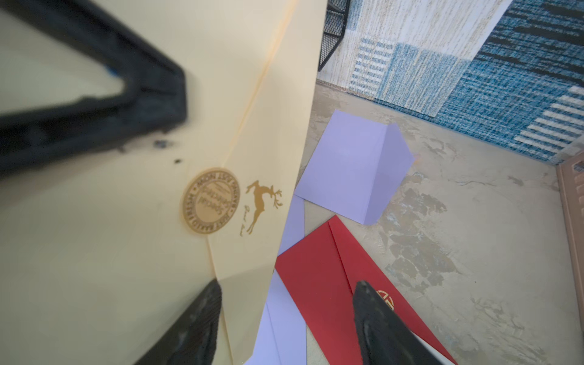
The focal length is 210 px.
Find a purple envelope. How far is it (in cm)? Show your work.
Location: (362, 160)
Endpoints: (317, 145), (399, 186)
Apparent span = sqrt((399 - 317)^2 + (186 - 145)^2) = 92 px
Actual span ≈ 15.1 cm
Distance = focal length * actual span / apparent span = 210 * 15.1 / 92 = 34.5 cm
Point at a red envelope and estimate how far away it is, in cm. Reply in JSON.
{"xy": [323, 265], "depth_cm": 26.5}
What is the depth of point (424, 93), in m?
0.43
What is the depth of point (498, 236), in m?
0.29
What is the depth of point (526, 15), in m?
0.30
